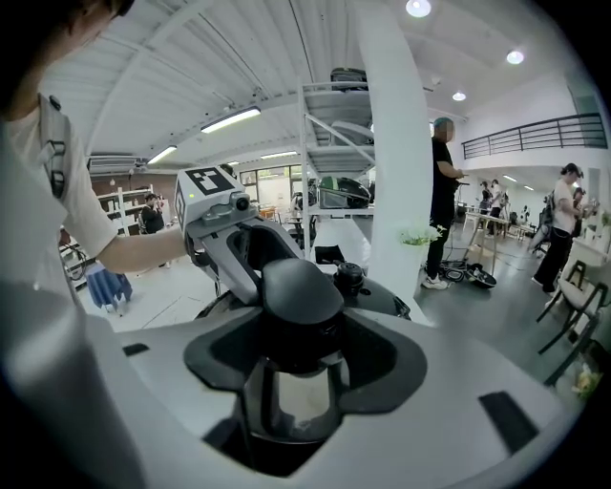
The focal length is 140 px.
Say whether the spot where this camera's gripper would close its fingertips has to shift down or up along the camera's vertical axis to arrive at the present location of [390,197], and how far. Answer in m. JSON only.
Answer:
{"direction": "up", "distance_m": 0.258}

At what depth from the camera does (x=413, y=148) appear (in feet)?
1.716

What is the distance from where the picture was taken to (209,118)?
6.766 feet

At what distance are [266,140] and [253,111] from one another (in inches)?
92.21

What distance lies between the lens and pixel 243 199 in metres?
0.171

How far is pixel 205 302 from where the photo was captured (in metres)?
1.481

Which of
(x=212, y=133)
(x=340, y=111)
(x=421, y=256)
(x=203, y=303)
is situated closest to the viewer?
(x=421, y=256)

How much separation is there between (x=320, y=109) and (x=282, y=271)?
136.7cm

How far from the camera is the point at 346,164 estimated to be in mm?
1321

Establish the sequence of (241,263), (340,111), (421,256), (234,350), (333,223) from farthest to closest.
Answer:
(333,223) → (340,111) → (421,256) → (241,263) → (234,350)

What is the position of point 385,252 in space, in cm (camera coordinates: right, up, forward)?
(42.5, -7.1, 70.0)

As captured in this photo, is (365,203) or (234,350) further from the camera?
(365,203)

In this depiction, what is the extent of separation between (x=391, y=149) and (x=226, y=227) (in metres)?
0.776

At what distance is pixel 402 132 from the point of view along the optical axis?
0.518 metres

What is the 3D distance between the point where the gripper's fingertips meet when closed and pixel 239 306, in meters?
0.055

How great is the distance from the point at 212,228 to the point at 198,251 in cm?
3.6

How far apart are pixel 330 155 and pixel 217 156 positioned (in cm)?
521.7

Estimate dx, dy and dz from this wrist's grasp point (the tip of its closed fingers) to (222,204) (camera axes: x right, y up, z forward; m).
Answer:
(-0.094, 0.096, 0.056)

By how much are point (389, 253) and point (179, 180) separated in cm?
83.0

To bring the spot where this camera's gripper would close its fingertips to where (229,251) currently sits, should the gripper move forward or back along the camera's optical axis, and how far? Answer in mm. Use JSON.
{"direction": "forward", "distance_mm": 30}

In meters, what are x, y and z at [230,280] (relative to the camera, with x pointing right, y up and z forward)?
(-0.067, -0.038, 0.121)

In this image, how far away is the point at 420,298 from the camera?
1.045 metres

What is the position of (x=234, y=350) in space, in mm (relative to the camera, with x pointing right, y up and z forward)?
(-38, -60, 62)

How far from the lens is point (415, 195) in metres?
0.583

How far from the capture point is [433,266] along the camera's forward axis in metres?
1.122

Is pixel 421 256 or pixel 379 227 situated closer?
pixel 421 256

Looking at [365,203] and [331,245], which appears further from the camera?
[331,245]
